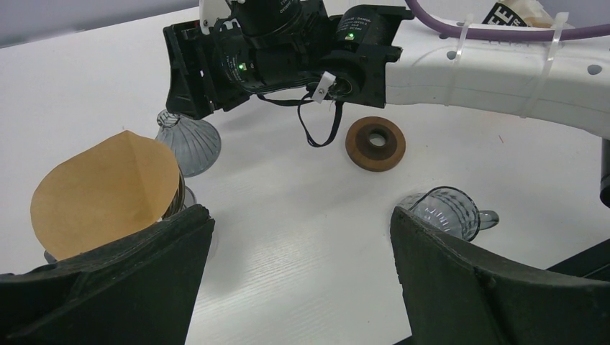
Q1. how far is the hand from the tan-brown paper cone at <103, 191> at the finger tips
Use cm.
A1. 21.1

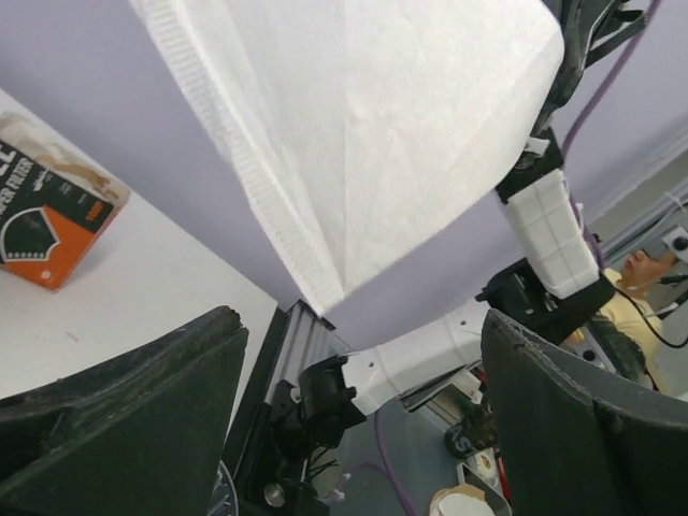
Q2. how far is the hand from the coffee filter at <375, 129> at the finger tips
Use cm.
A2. 6.3

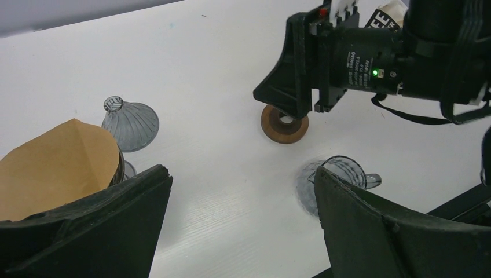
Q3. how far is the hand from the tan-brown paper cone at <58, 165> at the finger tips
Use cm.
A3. 22.1

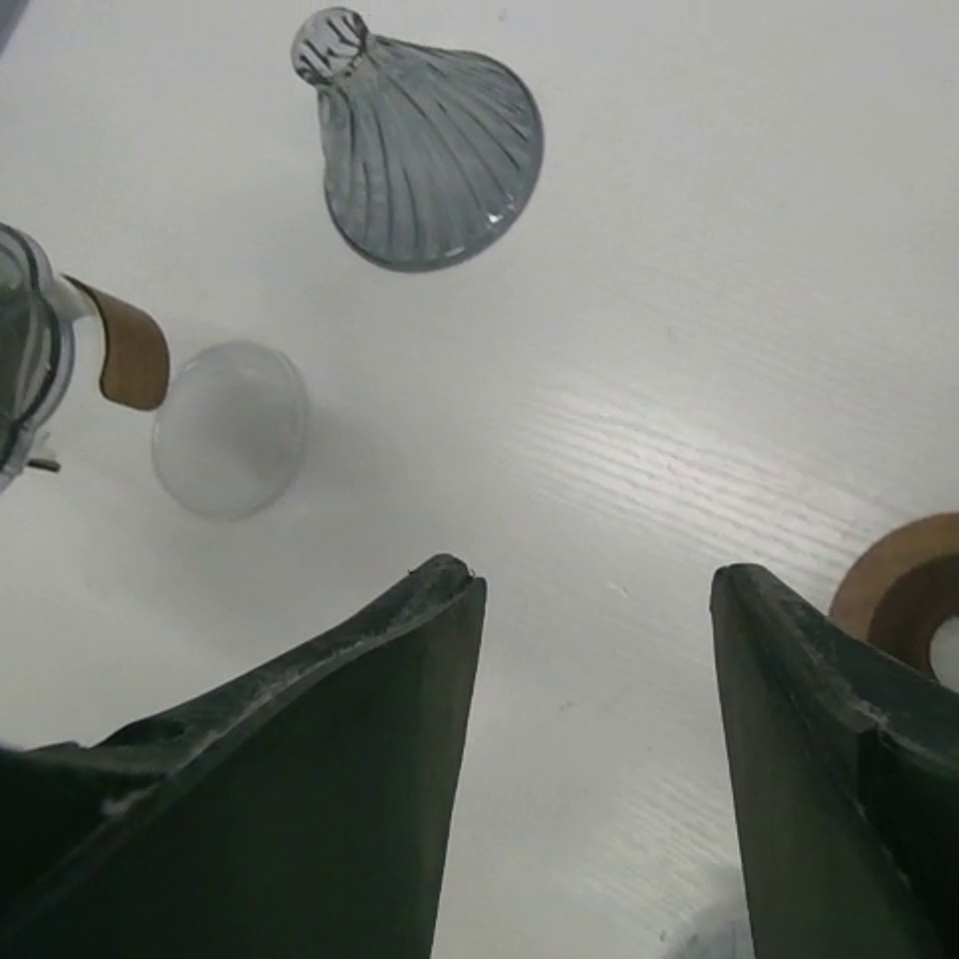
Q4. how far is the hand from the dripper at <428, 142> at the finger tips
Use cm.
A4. 26.6

